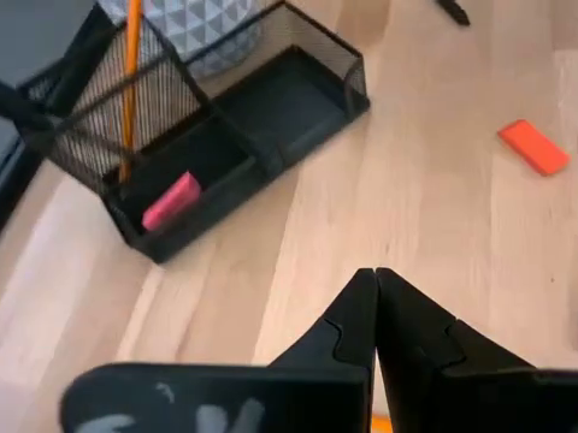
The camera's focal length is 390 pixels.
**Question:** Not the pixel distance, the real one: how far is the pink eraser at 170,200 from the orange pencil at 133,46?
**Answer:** 10.5 cm.

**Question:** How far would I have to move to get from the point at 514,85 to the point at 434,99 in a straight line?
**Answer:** 6.4 cm.

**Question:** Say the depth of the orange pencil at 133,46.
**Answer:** 26.6 cm.

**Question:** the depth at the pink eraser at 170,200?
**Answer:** 29.6 cm.

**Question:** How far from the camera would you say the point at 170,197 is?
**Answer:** 29.6 cm.

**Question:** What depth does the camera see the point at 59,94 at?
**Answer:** 27.0 cm.

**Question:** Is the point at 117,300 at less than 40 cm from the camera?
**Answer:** Yes.

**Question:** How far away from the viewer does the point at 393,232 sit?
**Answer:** 26.2 cm.

